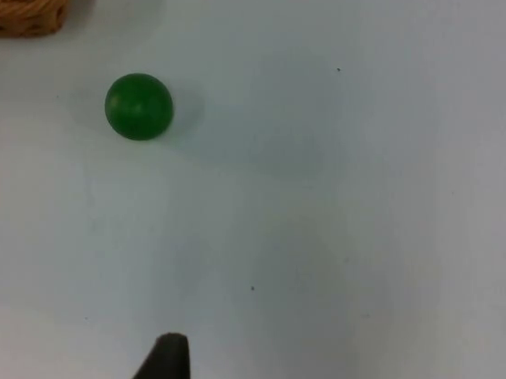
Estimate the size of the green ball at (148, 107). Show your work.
Physical span ~ 4.5 cm
Edges: (104, 107), (173, 107)
Span in pixels = 173 - 104 = 69 px
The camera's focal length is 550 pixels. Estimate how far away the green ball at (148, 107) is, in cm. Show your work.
Distance from the camera = focal length * physical span / span in pixels = 550 * 4.5 / 69 = 35.9 cm
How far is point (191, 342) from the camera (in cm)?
35.4
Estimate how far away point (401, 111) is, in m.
0.393
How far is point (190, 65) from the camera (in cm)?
40.4
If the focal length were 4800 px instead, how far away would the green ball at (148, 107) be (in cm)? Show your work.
Distance from the camera = focal length * physical span / span in pixels = 4800 * 4.5 / 69 = 313.0 cm
